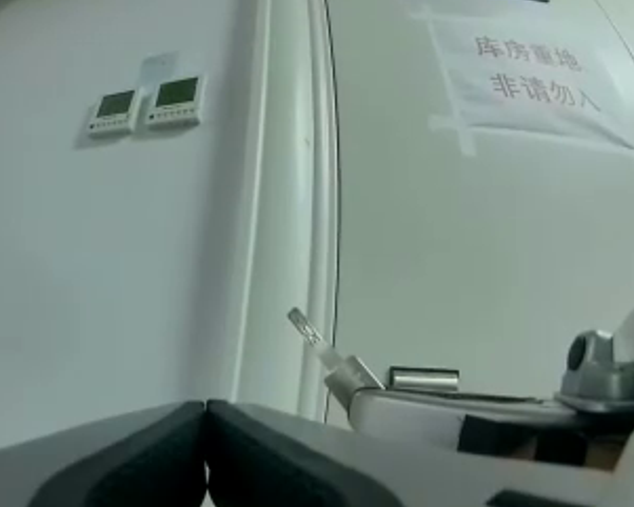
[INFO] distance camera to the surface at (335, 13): 455mm.
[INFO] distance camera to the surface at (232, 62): 421mm.
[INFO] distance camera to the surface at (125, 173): 375mm.
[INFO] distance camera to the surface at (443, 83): 414mm.
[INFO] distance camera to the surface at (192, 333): 320mm.
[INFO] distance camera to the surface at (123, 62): 437mm.
